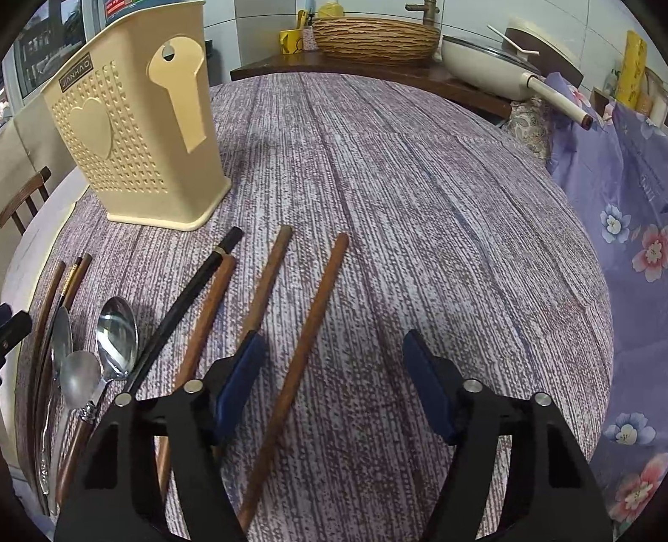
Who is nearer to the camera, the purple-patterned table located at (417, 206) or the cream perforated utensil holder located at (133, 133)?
cream perforated utensil holder

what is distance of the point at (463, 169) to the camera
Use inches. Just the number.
9

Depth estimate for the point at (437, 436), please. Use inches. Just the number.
4

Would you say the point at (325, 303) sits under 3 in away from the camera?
No

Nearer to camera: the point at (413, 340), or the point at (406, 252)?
point at (413, 340)

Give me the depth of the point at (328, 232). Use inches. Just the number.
7

